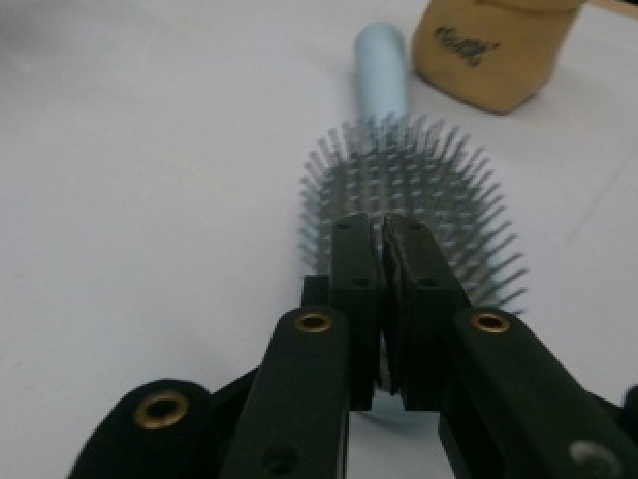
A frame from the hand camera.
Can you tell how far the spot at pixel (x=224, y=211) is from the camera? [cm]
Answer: 19.7 centimeters.
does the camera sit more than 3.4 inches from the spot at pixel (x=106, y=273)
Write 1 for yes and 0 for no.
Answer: 1
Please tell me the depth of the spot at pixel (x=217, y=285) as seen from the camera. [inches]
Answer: 6.7 inches.
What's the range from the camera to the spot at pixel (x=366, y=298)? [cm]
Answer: 8.0 centimeters.
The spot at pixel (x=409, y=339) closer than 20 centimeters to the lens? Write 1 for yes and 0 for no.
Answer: 1
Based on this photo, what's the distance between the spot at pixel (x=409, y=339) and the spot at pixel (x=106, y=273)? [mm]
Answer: 136 millimeters.
